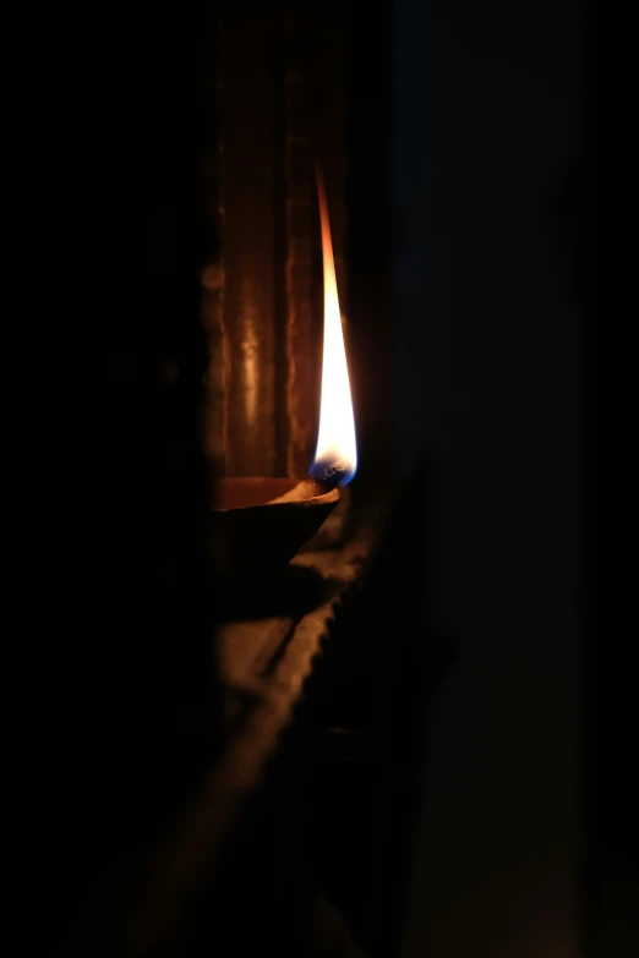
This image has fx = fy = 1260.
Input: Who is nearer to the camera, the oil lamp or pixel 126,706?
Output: Pixel 126,706.
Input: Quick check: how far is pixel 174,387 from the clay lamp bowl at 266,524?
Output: About 3.3 in.
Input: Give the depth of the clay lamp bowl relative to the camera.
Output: About 12.5 in.
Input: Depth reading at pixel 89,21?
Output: About 8.8 in.
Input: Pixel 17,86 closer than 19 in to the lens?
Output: Yes.
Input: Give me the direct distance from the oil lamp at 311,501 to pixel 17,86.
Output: About 5.6 in.
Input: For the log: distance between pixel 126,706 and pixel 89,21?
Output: About 4.8 in.
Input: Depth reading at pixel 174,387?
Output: About 9.4 in.
